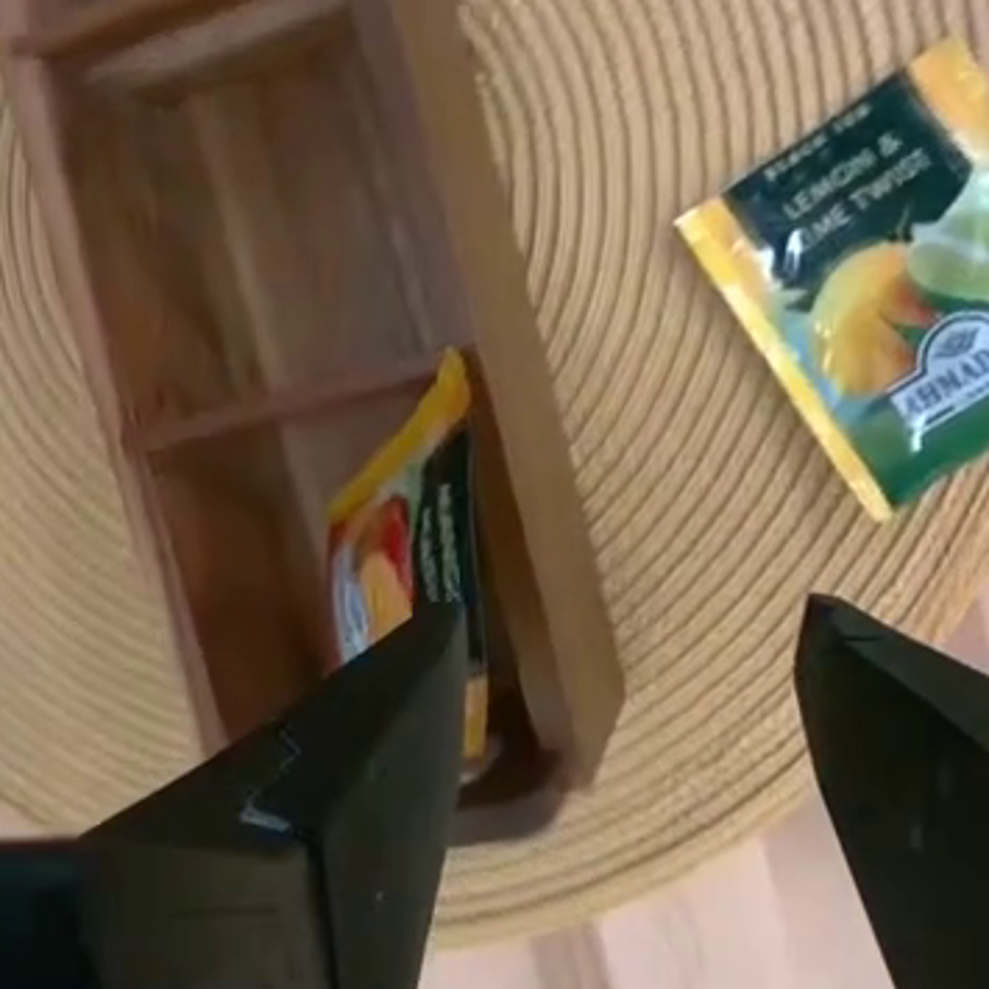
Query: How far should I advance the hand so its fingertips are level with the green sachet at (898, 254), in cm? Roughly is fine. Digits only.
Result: 9
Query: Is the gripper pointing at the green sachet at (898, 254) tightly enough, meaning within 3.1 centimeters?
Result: no
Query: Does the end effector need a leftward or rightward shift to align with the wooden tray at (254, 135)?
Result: left
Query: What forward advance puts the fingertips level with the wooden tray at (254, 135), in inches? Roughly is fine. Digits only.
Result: 5
